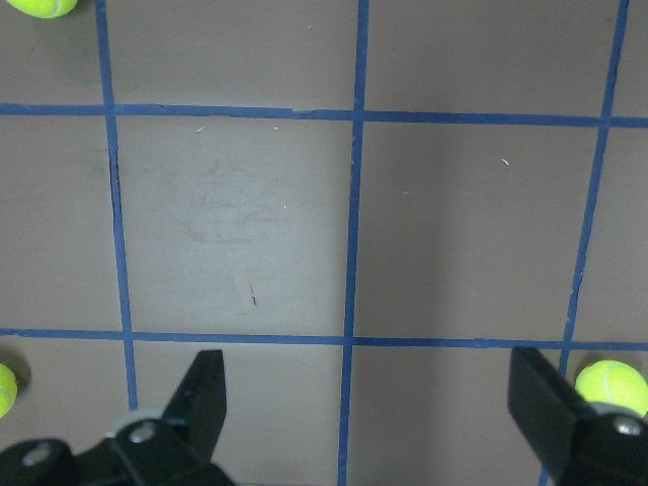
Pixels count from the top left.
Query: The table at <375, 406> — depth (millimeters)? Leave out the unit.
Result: 540
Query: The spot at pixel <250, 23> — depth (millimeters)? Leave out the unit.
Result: 436
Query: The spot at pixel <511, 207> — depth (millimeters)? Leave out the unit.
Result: 482
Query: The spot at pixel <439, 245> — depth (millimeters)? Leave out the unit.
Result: 492
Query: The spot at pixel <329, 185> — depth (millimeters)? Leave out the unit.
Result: 476
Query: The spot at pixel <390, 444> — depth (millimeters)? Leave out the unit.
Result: 554
